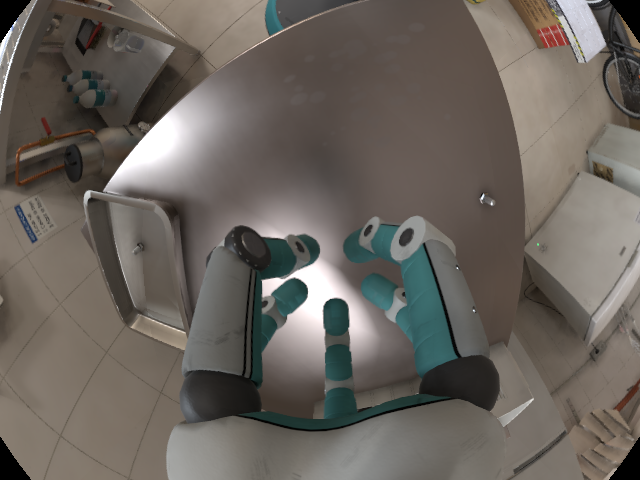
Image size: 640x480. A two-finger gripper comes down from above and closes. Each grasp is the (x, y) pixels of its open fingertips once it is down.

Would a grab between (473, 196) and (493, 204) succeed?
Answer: Yes

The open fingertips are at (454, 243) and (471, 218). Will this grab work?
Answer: No

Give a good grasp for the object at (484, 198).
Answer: [[478, 218], [491, 175]]

